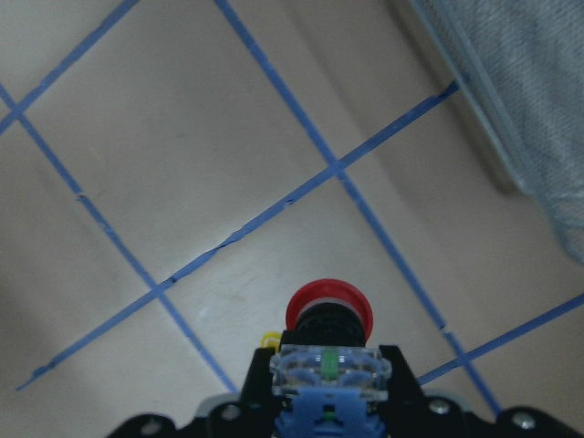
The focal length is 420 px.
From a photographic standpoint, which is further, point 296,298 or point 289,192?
point 289,192

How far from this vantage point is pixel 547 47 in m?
0.31

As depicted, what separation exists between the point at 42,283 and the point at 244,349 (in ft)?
0.81

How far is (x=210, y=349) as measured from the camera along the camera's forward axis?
0.48m

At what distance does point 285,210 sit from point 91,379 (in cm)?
32.5

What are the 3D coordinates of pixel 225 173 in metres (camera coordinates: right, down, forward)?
(-0.068, -0.045, 0.426)

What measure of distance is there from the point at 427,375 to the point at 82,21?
1.637ft

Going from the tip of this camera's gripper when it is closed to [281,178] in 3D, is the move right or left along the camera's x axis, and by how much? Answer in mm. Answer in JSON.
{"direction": "left", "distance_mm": 24}

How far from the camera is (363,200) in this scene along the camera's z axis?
16.24 inches

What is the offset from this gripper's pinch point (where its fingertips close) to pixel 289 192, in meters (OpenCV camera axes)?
(-0.016, -0.084, 0.261)

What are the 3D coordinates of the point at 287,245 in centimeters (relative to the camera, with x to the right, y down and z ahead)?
(-0.6, 2.7, 43.5)

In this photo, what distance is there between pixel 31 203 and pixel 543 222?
1.726 ft

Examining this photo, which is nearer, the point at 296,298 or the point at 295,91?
the point at 296,298

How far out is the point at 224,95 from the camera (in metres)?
0.41

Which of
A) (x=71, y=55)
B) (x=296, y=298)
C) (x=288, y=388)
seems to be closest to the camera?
(x=288, y=388)

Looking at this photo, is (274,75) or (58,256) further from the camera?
(58,256)

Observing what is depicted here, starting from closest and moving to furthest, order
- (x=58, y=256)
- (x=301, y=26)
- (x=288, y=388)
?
(x=288, y=388) → (x=301, y=26) → (x=58, y=256)

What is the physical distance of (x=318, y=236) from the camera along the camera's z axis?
429 millimetres

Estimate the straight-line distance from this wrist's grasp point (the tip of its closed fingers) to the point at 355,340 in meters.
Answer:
0.02

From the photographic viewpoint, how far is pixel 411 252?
0.42 m

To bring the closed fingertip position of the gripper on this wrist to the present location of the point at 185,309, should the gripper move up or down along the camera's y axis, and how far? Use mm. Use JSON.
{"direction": "down", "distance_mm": 43}

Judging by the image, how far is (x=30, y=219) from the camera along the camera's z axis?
18.56 inches

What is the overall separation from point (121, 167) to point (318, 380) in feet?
1.25

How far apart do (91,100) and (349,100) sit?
0.843ft

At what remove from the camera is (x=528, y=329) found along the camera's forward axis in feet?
1.38

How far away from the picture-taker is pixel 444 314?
1.411ft

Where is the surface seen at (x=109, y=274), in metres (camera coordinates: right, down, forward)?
(-0.206, 0.062, 0.474)
